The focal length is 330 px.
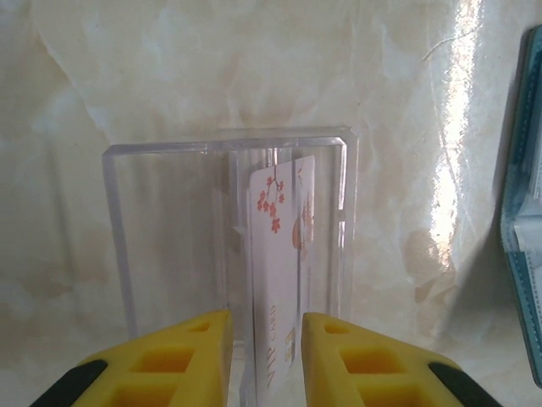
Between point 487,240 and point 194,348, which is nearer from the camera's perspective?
point 194,348

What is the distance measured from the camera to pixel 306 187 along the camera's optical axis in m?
0.135

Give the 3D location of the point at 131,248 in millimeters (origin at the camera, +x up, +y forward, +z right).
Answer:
(-20, 155, -62)

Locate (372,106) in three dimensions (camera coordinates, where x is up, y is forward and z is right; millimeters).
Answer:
(43, 144, 46)

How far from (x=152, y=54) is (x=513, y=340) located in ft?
0.747

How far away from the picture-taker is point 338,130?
0.478ft

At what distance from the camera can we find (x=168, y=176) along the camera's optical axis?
0.147 metres

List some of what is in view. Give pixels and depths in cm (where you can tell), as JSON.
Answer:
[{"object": "credit card", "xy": [284, 246], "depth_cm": 11.8}, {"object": "clear box", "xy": [170, 148]}]

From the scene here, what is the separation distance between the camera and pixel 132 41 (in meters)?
0.133

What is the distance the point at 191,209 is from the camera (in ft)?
0.497

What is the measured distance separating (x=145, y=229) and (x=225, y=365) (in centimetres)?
8.9

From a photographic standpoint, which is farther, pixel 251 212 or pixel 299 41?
pixel 299 41

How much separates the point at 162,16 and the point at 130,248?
0.100 metres

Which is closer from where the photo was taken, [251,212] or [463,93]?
[251,212]

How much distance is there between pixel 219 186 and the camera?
15.0cm

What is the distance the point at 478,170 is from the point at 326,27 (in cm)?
9.4

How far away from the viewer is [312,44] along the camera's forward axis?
0.137 meters

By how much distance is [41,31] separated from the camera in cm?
13.1
